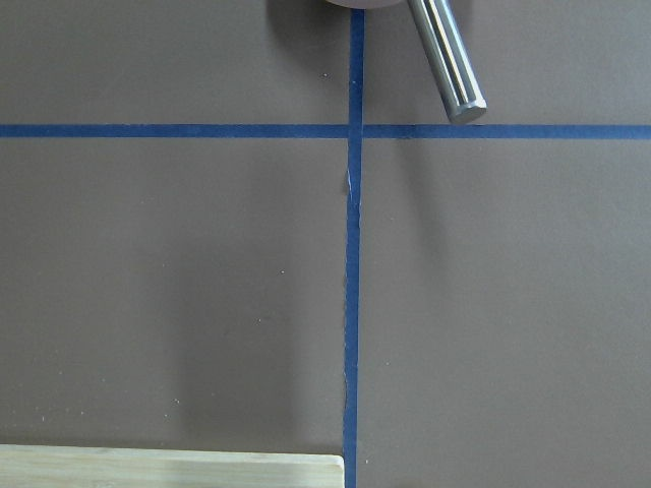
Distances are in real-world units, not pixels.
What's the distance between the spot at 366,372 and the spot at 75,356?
220 mm
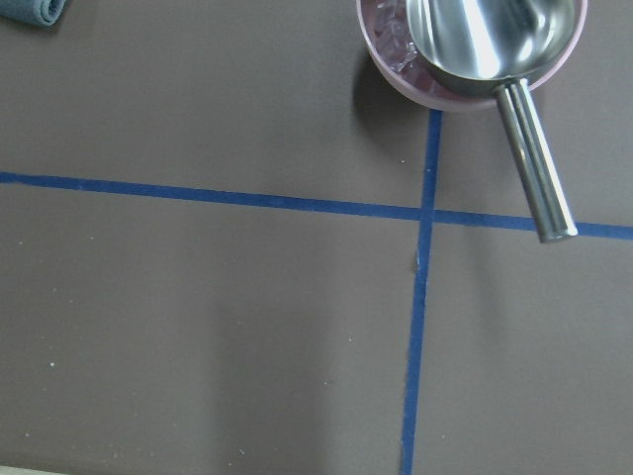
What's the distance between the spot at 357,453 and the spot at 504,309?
161 mm
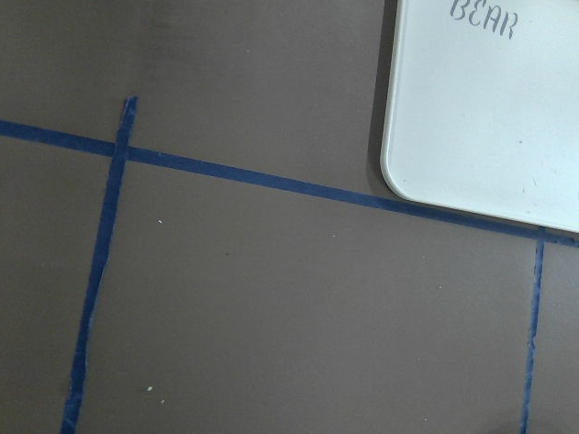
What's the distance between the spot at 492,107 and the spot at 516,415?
296 mm
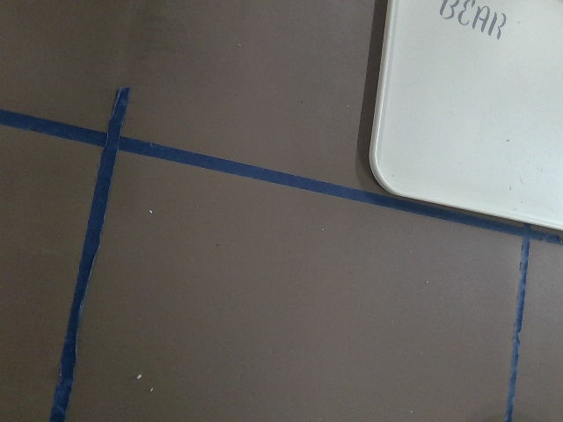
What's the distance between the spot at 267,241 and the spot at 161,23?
178 mm
